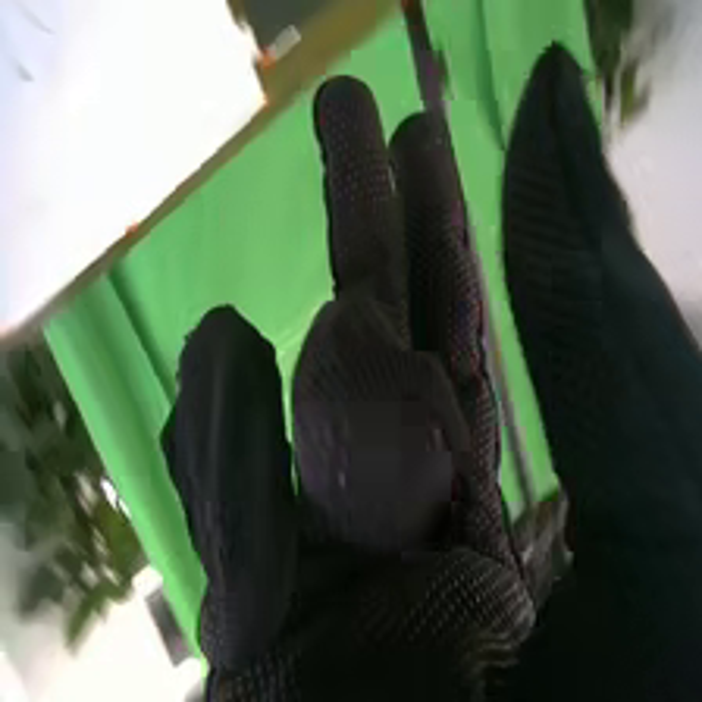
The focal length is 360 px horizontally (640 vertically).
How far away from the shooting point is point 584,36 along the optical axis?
117.2 cm

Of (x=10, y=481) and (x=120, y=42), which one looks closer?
(x=120, y=42)

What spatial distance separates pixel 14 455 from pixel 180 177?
296.8cm

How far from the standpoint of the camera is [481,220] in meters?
1.288

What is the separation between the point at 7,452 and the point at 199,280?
2135mm

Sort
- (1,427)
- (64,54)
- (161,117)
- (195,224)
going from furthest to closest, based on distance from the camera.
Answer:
(1,427), (195,224), (161,117), (64,54)

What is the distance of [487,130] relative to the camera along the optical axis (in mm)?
1265

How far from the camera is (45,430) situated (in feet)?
7.885

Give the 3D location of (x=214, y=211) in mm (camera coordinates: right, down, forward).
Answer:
(-494, -272, 1249)

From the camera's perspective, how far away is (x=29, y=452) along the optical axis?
2.386 meters

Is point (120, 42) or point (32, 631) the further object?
point (32, 631)

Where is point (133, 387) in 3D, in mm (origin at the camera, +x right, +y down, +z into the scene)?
(-831, 82, 1322)

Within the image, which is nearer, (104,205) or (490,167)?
(104,205)

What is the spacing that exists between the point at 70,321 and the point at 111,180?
1.274m

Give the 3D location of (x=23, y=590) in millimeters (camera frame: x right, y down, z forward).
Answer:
(-2277, 939, 2422)

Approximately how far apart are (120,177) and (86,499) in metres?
2.878

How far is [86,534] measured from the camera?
2505 mm

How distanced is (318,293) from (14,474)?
247.6 centimetres

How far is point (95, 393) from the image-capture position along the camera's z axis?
129.0 cm

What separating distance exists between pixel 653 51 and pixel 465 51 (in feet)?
6.609

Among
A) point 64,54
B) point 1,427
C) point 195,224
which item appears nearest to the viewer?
point 64,54

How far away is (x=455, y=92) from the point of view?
123.2cm

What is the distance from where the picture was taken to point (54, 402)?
2.411 metres
